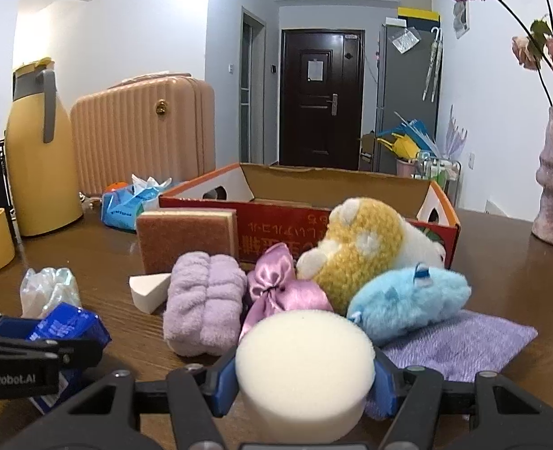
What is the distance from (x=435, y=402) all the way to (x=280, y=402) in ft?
0.168

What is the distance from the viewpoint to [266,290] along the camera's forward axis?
24.2 centimetres

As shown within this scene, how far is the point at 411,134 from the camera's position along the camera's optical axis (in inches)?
95.40

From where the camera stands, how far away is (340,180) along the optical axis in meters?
0.532

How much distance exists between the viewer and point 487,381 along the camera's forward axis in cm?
7.0

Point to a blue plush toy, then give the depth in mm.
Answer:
(408,303), 179 mm

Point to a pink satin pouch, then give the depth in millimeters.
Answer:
(280,294), 228 millimeters

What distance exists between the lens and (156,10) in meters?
2.503

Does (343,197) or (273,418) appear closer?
(273,418)

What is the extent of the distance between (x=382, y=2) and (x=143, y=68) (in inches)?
124.37

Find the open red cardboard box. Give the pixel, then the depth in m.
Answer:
(282, 224), 0.342 m

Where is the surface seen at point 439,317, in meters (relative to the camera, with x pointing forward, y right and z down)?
(0.186, 0.102, 0.056)

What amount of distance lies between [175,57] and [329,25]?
251.7 cm

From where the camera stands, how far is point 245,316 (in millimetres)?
233

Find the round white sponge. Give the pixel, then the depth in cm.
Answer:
(305, 372), 10.6 cm

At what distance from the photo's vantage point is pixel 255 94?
389.6 centimetres

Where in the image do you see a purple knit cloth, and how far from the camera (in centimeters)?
[457, 345], 16.8 centimeters

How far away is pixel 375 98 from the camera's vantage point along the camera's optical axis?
4274mm

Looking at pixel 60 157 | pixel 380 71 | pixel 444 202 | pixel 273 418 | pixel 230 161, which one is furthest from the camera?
pixel 230 161

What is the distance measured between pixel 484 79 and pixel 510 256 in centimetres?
150.4

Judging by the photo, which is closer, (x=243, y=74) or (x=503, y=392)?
(x=503, y=392)

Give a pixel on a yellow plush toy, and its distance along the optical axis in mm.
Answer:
[363, 247], 242 mm

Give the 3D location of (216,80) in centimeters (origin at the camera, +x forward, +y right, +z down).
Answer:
(287.8, -56.7, -135.2)
